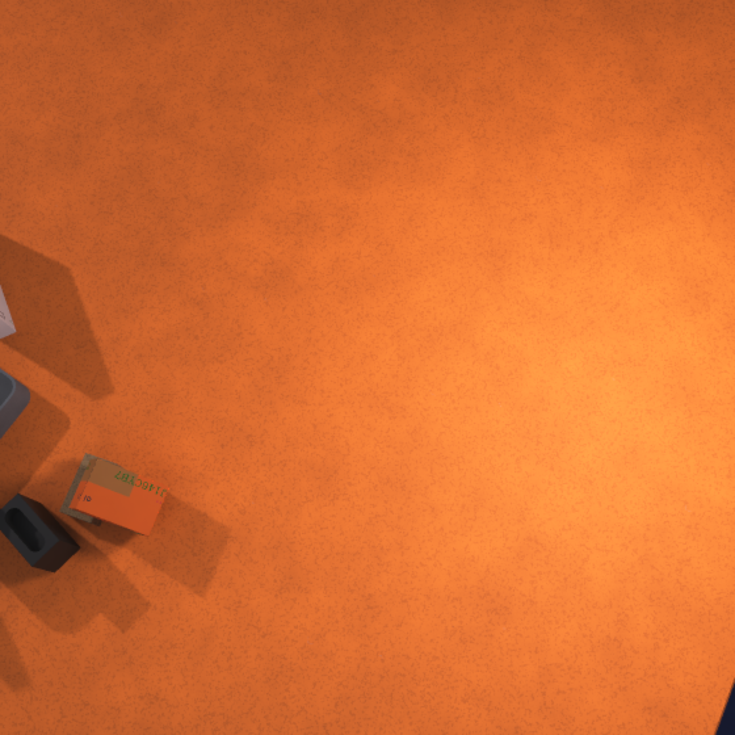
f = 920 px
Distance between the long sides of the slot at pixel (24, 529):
1.7 cm
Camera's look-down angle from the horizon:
71°
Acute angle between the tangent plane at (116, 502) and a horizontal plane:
31°
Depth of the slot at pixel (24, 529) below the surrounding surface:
1.7 cm
